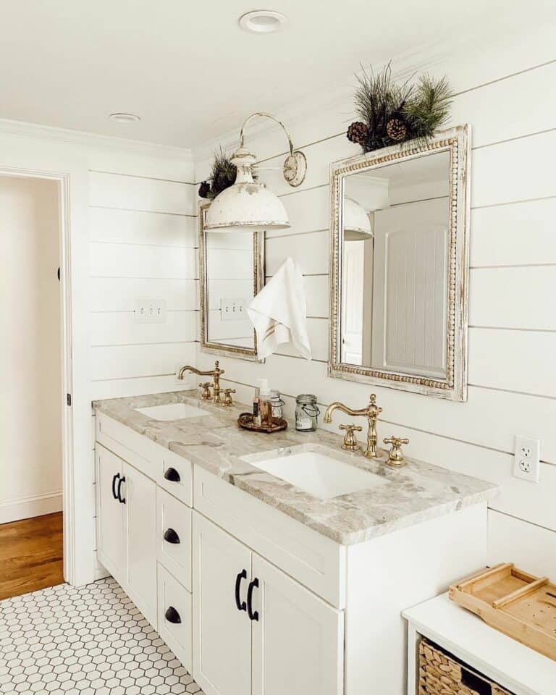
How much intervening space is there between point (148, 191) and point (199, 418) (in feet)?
4.08

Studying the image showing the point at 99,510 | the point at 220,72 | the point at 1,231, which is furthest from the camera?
the point at 1,231

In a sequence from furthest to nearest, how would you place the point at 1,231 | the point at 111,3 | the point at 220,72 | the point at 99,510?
the point at 1,231
the point at 99,510
the point at 220,72
the point at 111,3

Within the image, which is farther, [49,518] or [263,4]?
[49,518]

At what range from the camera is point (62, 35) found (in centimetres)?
175

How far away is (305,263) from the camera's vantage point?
2400mm

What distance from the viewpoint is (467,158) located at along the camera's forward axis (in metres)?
1.70

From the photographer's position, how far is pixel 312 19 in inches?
65.1

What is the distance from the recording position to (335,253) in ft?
7.21

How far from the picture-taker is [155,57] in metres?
1.90

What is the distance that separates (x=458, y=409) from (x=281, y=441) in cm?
67

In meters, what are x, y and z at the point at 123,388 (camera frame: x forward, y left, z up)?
(3.02, 0.79, -0.21)

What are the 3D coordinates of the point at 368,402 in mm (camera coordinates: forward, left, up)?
(2104, -322, -195)

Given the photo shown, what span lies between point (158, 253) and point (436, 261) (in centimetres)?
171

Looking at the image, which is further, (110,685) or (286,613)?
(110,685)

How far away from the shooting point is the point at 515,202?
160 cm

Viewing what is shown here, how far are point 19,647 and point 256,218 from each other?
2.02 m

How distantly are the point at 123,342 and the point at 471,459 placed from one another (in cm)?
188

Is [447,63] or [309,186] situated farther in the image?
[309,186]

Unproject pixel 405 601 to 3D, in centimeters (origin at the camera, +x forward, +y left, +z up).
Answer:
(152, -33, -66)

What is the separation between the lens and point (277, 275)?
2400mm

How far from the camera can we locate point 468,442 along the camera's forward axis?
1756 millimetres

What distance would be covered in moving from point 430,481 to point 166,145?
2.15 meters
